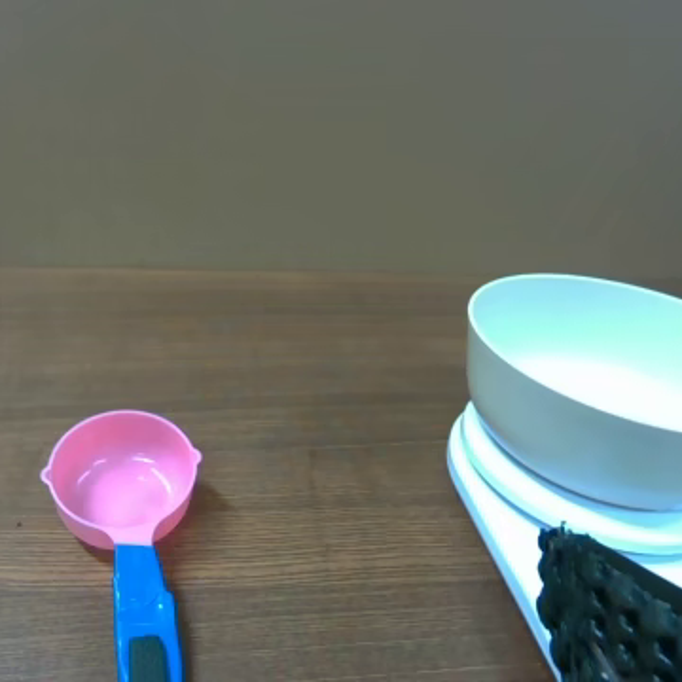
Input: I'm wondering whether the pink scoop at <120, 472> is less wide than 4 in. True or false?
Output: True.
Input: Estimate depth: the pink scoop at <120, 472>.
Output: Somewhere near 13.6 in.
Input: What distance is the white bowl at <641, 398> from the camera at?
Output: Depth: 14.7 in.
